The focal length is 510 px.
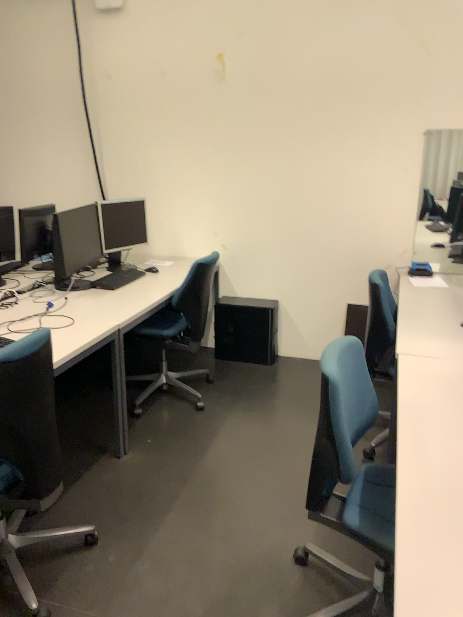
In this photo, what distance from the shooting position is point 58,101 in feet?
13.2

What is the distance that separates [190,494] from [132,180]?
2.54 m

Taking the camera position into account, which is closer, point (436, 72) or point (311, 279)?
point (436, 72)

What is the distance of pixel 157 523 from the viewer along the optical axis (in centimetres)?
217

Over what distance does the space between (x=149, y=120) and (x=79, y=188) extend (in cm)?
83

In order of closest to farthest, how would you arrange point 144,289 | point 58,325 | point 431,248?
point 58,325 → point 144,289 → point 431,248

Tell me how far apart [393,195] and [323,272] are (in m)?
0.72

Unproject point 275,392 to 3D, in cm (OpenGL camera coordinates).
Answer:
(29, -60, -339)

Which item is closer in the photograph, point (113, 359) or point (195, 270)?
point (113, 359)

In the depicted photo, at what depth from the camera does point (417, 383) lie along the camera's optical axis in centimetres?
180

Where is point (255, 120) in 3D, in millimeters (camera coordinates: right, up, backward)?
(177, 1278, -3615)

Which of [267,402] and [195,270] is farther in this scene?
[267,402]

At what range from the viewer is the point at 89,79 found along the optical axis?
12.7 feet

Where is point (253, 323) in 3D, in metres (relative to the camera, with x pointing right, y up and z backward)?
(0.16, -0.15, -3.71)

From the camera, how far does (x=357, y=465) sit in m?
1.61

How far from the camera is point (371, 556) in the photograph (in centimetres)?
194

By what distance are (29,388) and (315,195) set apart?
2558 millimetres

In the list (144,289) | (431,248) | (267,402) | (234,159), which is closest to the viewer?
(144,289)

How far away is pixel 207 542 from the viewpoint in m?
2.07

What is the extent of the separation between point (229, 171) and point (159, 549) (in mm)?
2624

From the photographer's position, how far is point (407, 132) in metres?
3.35

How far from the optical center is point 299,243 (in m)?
3.77

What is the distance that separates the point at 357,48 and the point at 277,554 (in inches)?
118
